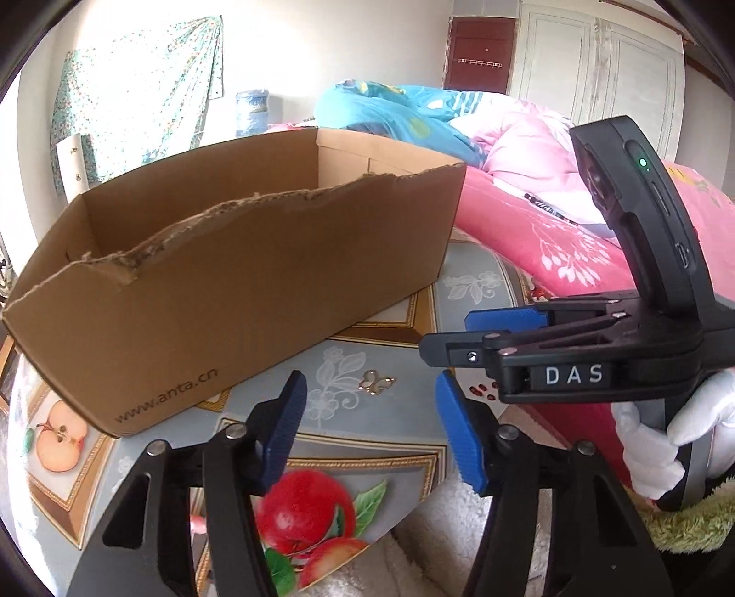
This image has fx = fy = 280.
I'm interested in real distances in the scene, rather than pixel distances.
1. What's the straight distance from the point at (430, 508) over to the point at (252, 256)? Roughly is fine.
164 mm
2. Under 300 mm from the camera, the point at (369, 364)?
Yep.
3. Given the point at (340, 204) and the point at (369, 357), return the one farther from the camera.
The point at (369, 357) is the more distant one.
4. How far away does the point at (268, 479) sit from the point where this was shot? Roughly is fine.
Around 65 mm.
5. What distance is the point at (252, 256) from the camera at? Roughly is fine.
Somewhere near 118 mm.
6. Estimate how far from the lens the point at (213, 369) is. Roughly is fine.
Depth: 141 mm.
